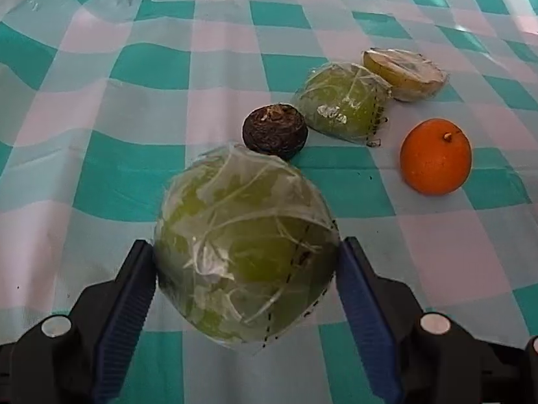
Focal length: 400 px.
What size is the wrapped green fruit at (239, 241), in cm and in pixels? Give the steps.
Real size ~ 5.3 cm
Endpoints: (174, 176), (307, 310)
Size in the image = sqrt((307 - 174)**2 + (310 - 176)**2) = 189 px
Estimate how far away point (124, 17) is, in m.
0.34
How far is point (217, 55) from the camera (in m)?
0.31
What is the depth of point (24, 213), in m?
0.17
